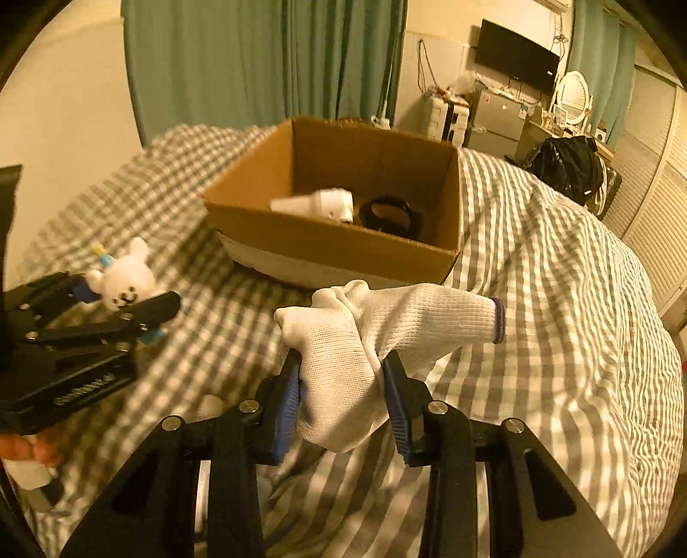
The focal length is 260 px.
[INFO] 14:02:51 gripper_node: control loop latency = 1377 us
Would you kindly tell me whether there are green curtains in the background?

Yes, there are.

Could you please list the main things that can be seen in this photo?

There is a knitted glove, a cardboard box holding a white object and a black ring-shaped object, a small white plush toy, black grippers, green curtains and a dark screen.

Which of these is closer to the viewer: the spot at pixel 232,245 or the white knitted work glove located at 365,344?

white knitted work glove located at 365,344

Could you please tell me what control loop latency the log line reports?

1377 us.

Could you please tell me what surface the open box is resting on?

A bed with checkered bedding.

